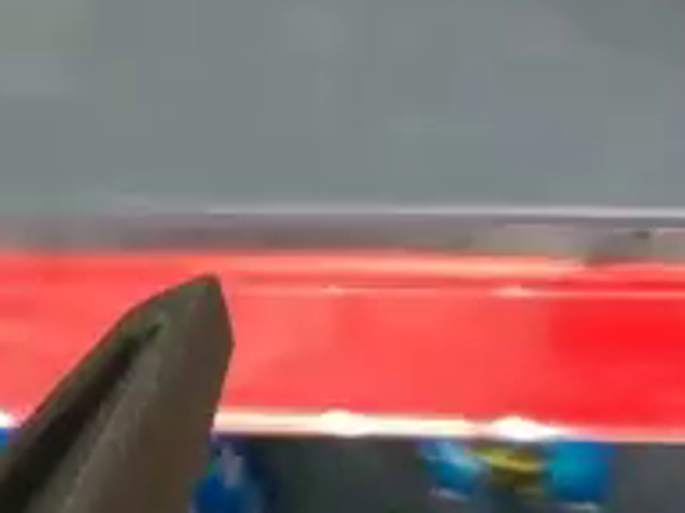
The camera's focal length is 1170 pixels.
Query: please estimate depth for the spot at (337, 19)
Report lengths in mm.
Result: about 260 mm
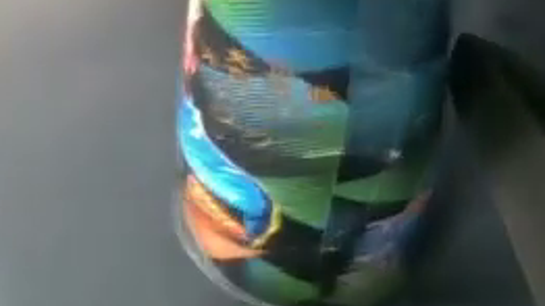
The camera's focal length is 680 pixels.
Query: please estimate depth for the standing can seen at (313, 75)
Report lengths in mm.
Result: about 110 mm
